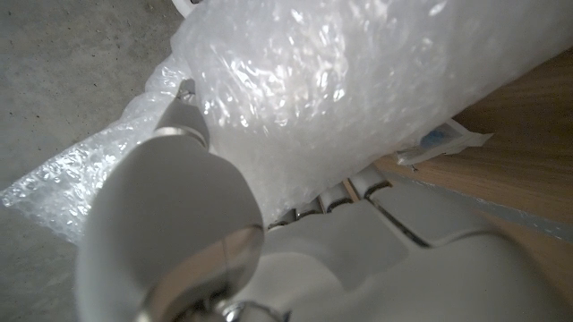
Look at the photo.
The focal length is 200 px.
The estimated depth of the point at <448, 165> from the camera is 24.9 centimeters.
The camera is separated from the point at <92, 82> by 67.8 centimeters.
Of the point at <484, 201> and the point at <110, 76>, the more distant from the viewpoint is the point at <110, 76>.
